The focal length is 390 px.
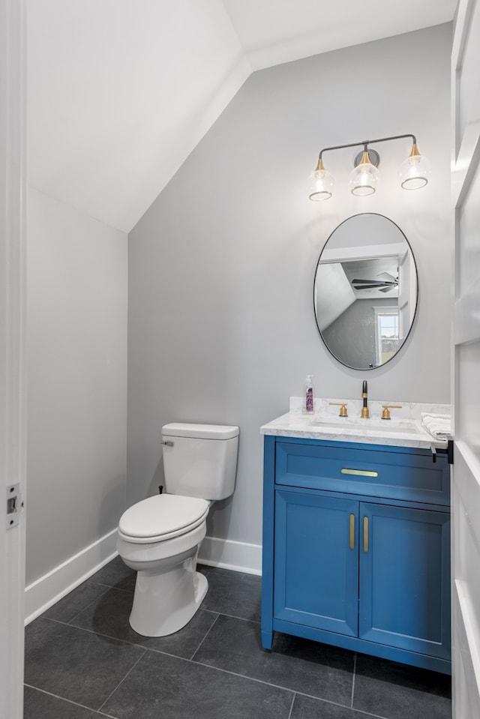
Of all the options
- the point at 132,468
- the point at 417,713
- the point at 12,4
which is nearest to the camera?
the point at 12,4

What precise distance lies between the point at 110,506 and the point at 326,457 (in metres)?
1.49

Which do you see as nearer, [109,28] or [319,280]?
[109,28]

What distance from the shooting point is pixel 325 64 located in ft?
6.73

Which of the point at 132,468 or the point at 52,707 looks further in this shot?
the point at 132,468

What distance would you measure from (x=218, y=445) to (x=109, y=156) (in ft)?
5.26

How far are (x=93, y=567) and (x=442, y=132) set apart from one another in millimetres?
2901

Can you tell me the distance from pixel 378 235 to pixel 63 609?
2398 millimetres

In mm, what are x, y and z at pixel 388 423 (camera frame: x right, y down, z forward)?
(710, 304, 1853)

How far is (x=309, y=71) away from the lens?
6.83 ft

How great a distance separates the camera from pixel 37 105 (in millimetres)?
1538

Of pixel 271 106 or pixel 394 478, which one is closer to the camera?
pixel 394 478

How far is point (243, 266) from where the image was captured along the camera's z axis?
7.31ft

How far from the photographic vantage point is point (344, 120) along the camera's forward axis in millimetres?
2021

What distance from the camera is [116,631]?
1715mm

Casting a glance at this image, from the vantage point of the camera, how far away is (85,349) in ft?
7.07

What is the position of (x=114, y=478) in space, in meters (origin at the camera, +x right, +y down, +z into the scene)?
(-0.78, 0.74, 2.40)

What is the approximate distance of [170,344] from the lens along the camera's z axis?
2402 mm

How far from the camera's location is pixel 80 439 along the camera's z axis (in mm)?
2127

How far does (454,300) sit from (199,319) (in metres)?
1.58

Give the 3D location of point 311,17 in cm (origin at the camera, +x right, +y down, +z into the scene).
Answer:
(34, -162, 184)

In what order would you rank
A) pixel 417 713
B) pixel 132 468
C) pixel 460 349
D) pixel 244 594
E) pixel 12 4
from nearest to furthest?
1. pixel 12 4
2. pixel 460 349
3. pixel 417 713
4. pixel 244 594
5. pixel 132 468

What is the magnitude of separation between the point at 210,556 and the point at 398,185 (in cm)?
227
